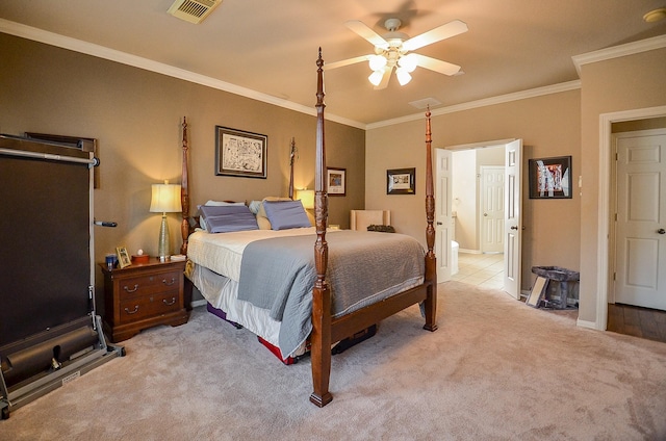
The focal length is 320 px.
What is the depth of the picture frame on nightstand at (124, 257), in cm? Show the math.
Endpoints: (120, 246), (124, 268)
True size ≈ 20.3 cm
Apparent size = √((124 - 120)² + (268 - 246)²) = 22 px
Depth = focal length · true size / apparent size = 320 · 20.3 / 22 = 295.3 cm
